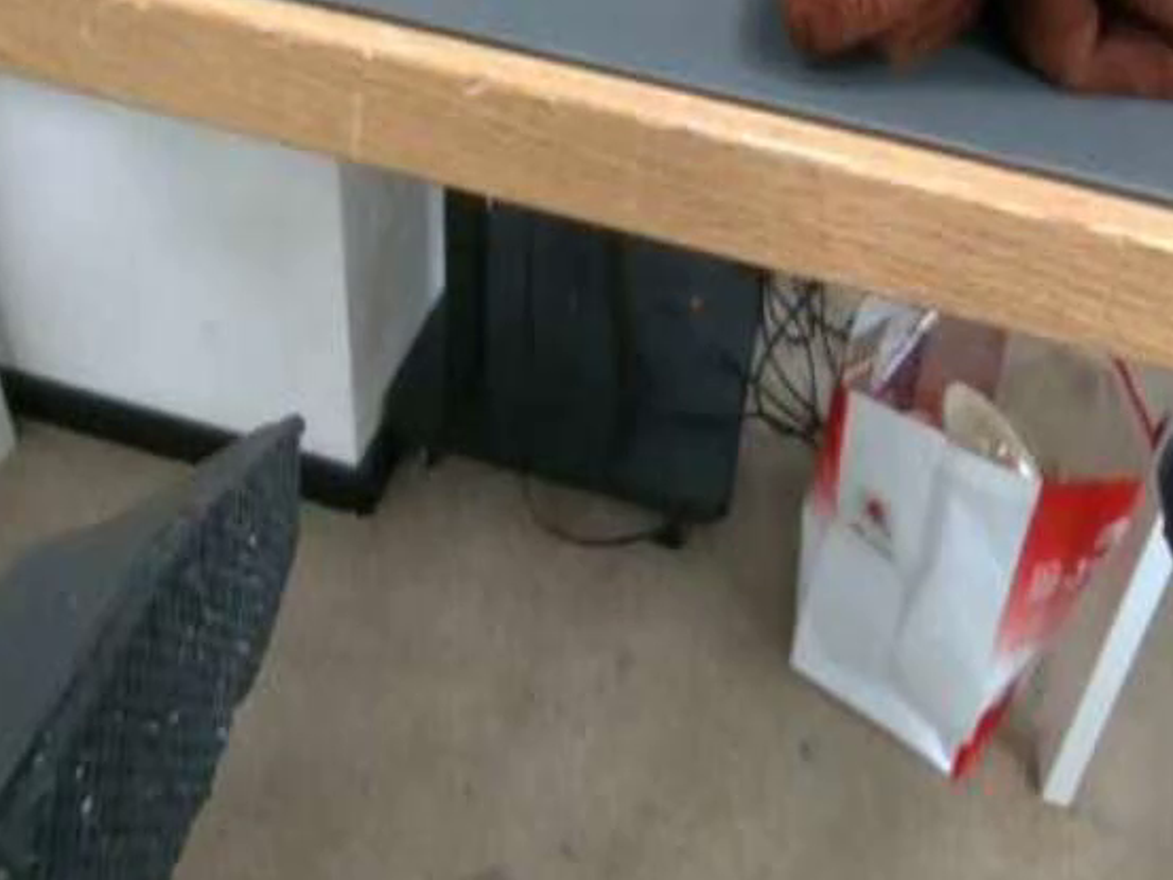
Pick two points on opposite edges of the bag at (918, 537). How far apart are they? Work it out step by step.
True size: about 26.3 cm
Opposite edges: (804, 507), (1087, 582)
Size in the image = sqrt((1087 - 804)^2 + (582 - 507)^2) = 293 px
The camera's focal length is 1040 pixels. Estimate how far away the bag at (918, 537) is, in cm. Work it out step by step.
Depth = focal length * true size / size in the image = 1040 * 26.3 / 293 = 93.4 cm
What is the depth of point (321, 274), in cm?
108.2
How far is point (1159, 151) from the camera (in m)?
0.230
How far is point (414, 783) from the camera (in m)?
0.983
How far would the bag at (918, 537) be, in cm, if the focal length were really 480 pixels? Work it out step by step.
Depth = focal length * true size / size in the image = 480 * 26.3 / 293 = 43.1 cm
